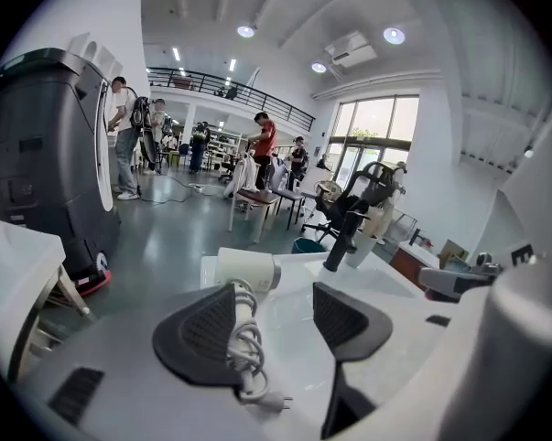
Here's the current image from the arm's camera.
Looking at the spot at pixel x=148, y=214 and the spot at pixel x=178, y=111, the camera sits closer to the spot at pixel x=148, y=214.
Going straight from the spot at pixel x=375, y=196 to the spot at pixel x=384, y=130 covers 4.39 m.
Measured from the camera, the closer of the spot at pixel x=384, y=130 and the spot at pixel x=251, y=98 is the spot at pixel x=384, y=130.
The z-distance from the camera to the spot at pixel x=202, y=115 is 3.86 m.
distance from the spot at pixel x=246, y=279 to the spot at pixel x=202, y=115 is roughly 5.90 m
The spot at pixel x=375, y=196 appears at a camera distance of 1.19 m.
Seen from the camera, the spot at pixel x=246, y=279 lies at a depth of 0.21 m.
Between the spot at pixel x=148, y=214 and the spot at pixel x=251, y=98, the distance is 5.65 m.
